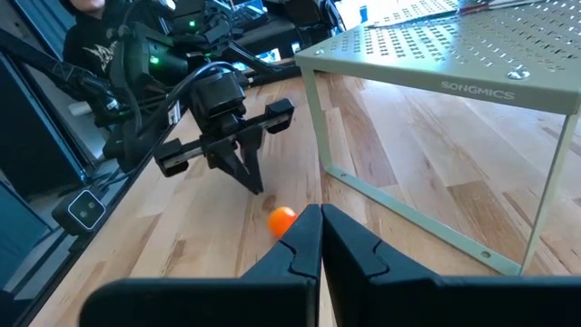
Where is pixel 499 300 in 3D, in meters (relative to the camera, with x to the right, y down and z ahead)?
(0.025, 0.017, 0.035)

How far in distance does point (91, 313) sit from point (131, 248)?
38.1cm

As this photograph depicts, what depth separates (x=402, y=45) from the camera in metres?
0.242

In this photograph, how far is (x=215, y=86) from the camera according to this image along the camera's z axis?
0.321 meters

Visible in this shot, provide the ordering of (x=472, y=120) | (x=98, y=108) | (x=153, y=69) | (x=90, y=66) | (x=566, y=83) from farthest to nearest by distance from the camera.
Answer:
(x=90, y=66), (x=98, y=108), (x=472, y=120), (x=153, y=69), (x=566, y=83)

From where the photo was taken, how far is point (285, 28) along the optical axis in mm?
962

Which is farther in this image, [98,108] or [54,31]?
[54,31]

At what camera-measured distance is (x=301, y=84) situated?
2.181 ft

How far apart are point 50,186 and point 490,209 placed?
3.083 m

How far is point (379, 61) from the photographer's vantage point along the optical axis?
0.224 metres

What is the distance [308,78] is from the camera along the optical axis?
1.042ft

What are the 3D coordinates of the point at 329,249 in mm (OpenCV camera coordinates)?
(10, 25, 86)

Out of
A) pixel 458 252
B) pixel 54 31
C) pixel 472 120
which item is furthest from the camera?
pixel 54 31

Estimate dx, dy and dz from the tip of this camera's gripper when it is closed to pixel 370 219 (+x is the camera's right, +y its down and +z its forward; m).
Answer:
(0.066, 0.039, 0.193)

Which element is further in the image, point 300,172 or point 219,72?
point 300,172

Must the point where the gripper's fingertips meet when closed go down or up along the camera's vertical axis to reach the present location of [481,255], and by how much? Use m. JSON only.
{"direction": "down", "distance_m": 0.057}

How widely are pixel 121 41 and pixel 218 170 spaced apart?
0.689 feet

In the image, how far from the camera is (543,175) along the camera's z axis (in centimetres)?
29.0

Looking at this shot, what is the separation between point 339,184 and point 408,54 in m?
0.177

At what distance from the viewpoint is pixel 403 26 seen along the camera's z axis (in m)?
0.288

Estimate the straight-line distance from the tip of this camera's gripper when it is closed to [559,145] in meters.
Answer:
0.135

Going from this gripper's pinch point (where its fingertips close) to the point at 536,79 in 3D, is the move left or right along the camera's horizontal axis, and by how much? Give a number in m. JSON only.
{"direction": "right", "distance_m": 0.111}

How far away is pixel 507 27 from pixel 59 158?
2.950m

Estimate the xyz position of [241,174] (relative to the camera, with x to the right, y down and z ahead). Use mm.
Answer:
(-66, 14, 353)

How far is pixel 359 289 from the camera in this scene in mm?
62

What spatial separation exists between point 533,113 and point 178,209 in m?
0.480

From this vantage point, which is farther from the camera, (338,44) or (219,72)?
(219,72)
